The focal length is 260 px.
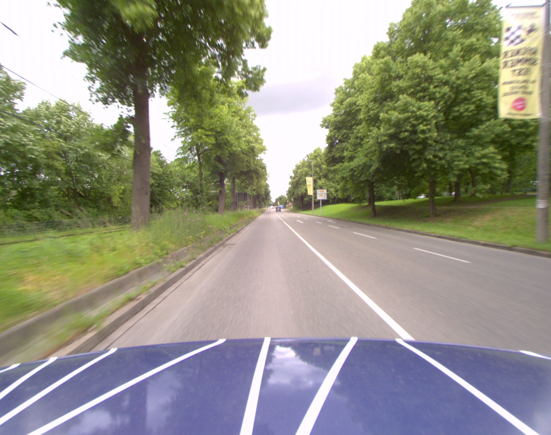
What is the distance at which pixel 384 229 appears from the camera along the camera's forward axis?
17471mm

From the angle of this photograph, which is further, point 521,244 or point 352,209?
point 352,209

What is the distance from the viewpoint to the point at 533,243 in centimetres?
954

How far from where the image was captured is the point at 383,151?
18.0 metres

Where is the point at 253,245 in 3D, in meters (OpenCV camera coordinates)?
(-0.98, 1.25, 11.36)

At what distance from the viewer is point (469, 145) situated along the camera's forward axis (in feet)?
48.7

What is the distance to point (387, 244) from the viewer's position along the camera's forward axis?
10.5m

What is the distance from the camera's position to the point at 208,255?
337 inches

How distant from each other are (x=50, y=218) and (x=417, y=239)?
90.5 ft

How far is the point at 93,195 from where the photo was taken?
33020 millimetres

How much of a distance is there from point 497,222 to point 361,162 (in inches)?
356

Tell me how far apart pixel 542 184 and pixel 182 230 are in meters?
11.8

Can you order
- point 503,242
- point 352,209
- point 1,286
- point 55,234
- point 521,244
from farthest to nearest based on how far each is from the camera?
point 352,209, point 55,234, point 503,242, point 521,244, point 1,286

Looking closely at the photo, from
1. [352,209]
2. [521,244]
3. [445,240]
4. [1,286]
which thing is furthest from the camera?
[352,209]

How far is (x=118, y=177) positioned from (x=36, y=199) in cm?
1126

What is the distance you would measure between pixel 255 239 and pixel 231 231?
10.0 ft

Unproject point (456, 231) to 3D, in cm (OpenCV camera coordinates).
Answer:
(914, 72, 1329)

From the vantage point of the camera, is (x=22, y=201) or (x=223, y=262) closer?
(x=223, y=262)

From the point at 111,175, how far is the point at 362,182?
27864 millimetres

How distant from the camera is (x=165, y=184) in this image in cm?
4096

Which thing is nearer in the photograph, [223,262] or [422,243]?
[223,262]

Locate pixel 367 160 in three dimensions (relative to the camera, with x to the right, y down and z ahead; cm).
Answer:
(704, -442, 1987)

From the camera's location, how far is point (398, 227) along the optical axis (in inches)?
655
